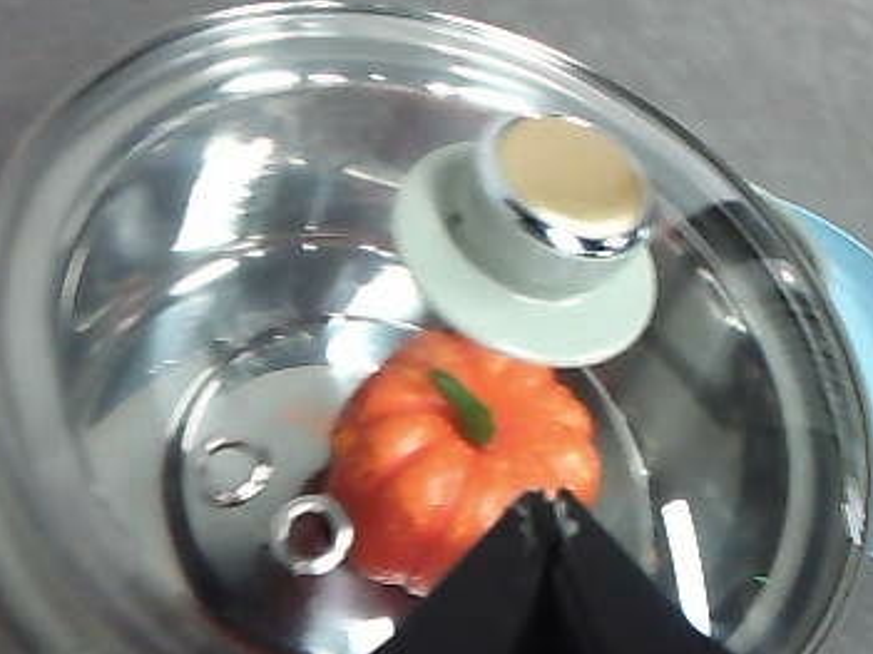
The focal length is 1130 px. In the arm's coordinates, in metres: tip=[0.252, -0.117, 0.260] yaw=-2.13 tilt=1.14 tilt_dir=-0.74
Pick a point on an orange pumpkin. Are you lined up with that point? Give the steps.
Orange pumpkin: at (451, 463)
Spot straight below the gripper: below the image
Offset right in the image ~ 0.027 m
Offset up in the image ~ 0.111 m
Image right, in the arm's axes = (cos(yaw), sin(yaw)) = (cos(-2.13), sin(-2.13)) = (-0.531, -0.848)
Image up, in the arm's axes = (-sin(yaw), cos(yaw)) = (0.848, -0.531)
Move = offset right * image right + offset up * image up = 0.027 * (-0.531, -0.848) + 0.111 * (0.848, -0.531) = (0.080, -0.082) m
Target = tip + move = (0.252, -0.117) + (0.080, -0.082) = (0.332, -0.199) m
Distance to move = sqrt(0.080**2 + (-0.082)**2) = 0.115 m
Lined up (within 0.02 m)? 0.115 >= 0.02, so no
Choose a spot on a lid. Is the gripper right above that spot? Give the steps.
Lid: at (227, 172)
Spot straight below the gripper: below the image
Offset right in the image ~ -0.051 m
Offset up in the image ~ 0.191 m
Image right, in the arm's axes = (cos(yaw), sin(yaw)) = (cos(-2.13), sin(-2.13)) = (-0.531, -0.848)
Image up, in the arm's axes = (-sin(yaw), cos(yaw)) = (0.848, -0.531)
Move = offset right * image right + offset up * image up = -0.051 * (-0.531, -0.848) + 0.191 * (0.848, -0.531) = (0.189, -0.058) m
Target = tip + move = (0.252, -0.117) + (0.189, -0.058) = (0.441, -0.175) m
Distance to move = sqrt(0.189**2 + (-0.058)**2) = 0.198 m
Lined up (within 0.02 m)? 0.198 >= 0.02, so no
